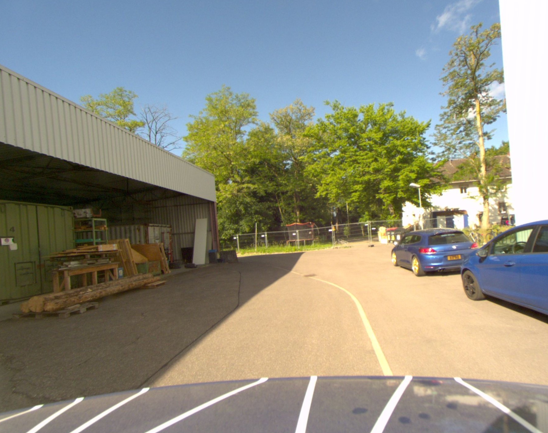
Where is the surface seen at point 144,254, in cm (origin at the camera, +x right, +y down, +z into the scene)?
(-558, 176, 1348)

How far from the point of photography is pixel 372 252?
1775cm

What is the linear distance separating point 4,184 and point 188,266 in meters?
8.98

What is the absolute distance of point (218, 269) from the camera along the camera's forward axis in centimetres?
1569

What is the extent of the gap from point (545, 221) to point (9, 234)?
16378 mm

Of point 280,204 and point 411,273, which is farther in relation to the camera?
point 280,204

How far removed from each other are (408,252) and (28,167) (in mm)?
15416

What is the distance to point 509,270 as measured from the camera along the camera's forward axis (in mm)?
3569

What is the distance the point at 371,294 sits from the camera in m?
7.01

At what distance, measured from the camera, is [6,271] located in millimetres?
8886

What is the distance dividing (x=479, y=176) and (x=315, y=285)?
85.1 ft

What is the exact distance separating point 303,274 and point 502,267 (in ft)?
27.5

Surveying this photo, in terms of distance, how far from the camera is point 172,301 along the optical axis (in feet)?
25.8

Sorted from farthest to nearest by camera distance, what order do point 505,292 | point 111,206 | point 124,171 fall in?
point 111,206 > point 124,171 > point 505,292

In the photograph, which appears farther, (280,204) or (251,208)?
(280,204)

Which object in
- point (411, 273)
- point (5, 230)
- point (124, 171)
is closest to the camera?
point (411, 273)

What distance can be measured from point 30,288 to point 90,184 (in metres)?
8.97

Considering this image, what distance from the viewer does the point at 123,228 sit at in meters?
17.0

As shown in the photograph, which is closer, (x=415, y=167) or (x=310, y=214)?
(x=415, y=167)

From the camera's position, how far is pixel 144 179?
472 inches

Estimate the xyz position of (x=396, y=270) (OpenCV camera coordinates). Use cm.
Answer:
(467, 201, 983)

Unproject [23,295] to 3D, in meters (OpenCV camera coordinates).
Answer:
(-7.10, 2.33, 9.18)

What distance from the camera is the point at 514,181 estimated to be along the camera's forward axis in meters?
9.50
